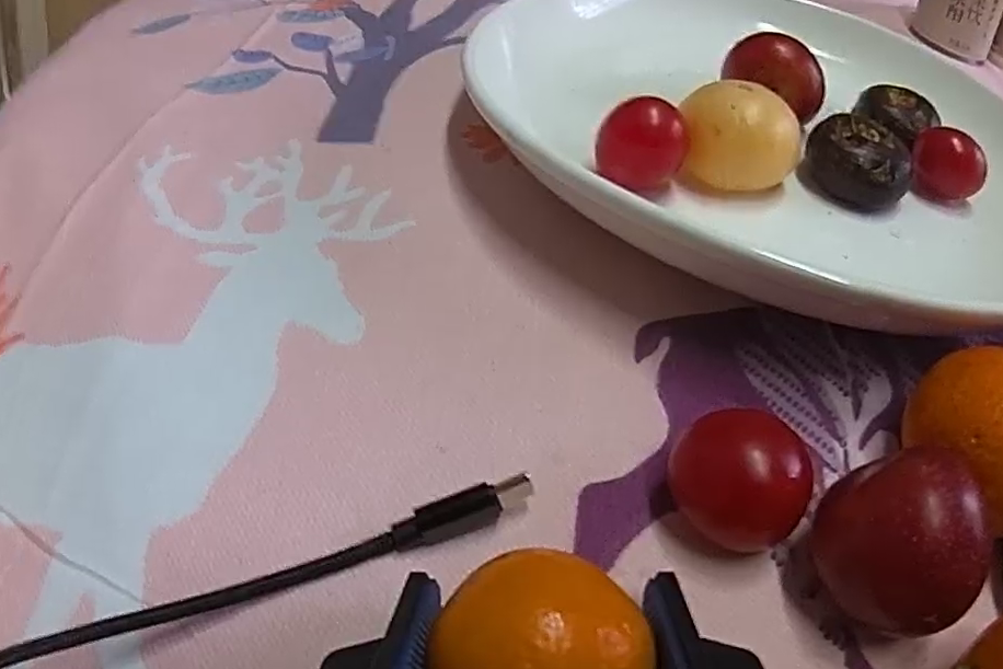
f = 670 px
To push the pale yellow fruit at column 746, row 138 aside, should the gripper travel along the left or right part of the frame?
right
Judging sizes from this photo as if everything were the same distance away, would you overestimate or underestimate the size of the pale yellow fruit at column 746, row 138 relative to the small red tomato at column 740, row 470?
underestimate
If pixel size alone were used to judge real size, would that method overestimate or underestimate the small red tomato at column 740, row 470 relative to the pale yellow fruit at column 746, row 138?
overestimate
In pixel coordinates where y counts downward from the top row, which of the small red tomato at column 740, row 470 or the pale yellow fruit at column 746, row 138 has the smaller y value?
the pale yellow fruit
